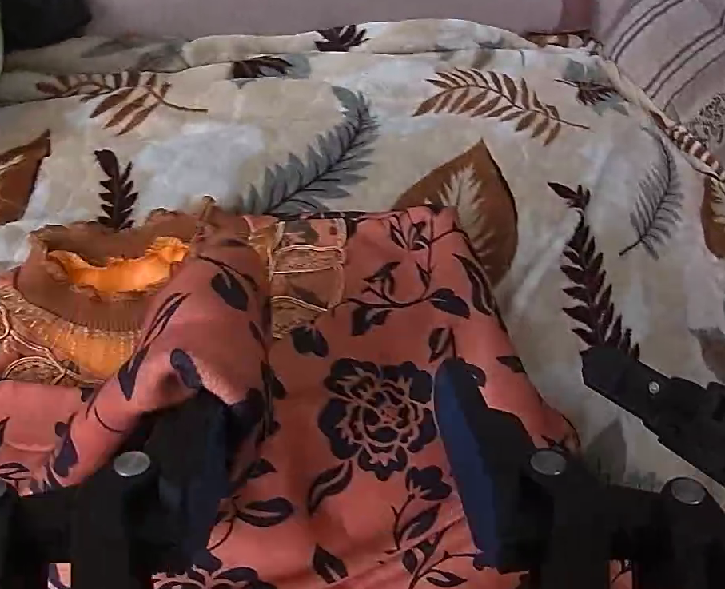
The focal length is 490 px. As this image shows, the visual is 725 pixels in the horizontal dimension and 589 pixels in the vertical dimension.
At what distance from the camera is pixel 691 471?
30.7 centimetres

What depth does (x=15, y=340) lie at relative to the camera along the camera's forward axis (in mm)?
252

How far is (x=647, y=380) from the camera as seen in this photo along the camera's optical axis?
19.6cm

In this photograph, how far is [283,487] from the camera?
23.0 centimetres

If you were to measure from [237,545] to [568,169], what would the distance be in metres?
0.442

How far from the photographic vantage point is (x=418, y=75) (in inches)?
19.34

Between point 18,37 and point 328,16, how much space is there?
340 mm

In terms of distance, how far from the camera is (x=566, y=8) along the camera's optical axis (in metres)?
0.581

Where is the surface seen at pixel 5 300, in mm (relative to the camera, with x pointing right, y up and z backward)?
(-234, -10, -261)

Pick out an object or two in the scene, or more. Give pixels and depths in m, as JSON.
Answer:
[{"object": "leaf-patterned blanket", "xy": [320, 127], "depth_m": 0.419}]

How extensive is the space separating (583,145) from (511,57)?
0.553 ft

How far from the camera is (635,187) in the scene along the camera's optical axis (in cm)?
47.9

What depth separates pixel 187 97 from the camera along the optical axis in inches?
16.02

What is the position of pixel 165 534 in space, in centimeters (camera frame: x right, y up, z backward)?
(-3.2, -4.1, -7.1)

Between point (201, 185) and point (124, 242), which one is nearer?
point (124, 242)

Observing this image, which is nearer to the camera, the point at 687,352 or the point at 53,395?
the point at 53,395

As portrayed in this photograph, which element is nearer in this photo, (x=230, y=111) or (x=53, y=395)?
(x=53, y=395)

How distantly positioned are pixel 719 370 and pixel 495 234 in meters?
0.256
